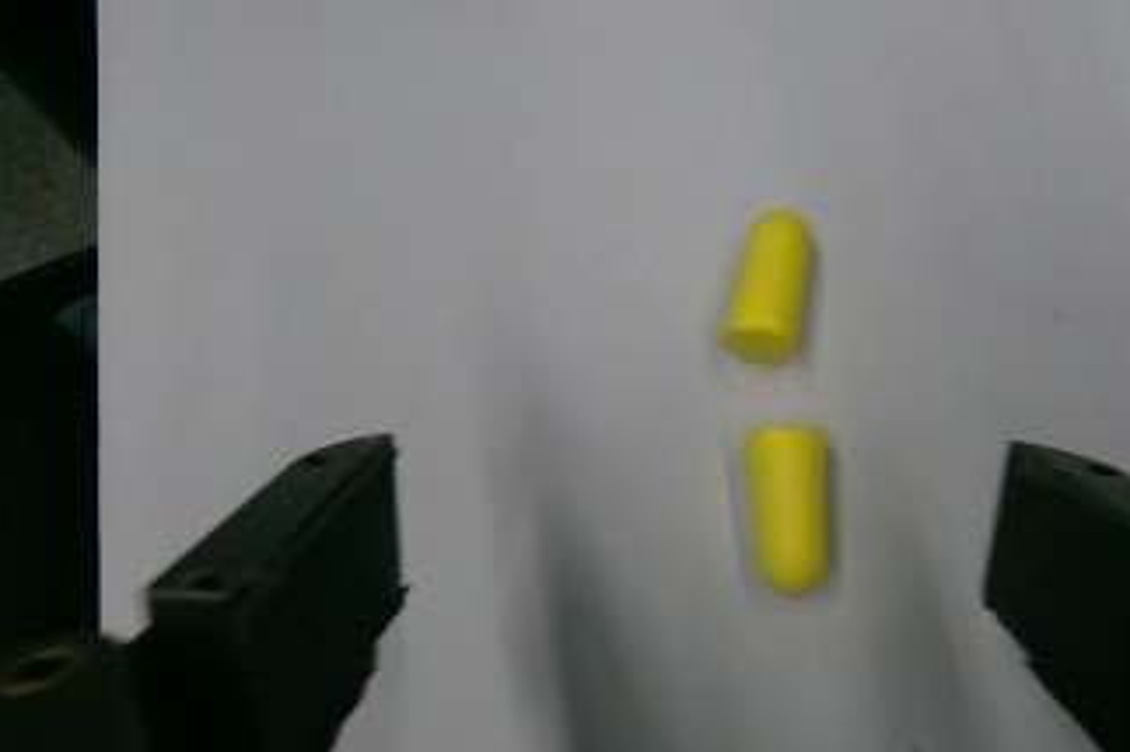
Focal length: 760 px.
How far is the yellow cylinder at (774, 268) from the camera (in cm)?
12.3
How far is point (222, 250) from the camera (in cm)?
15.1
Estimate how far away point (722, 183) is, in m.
0.140
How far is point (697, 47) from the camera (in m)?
0.148
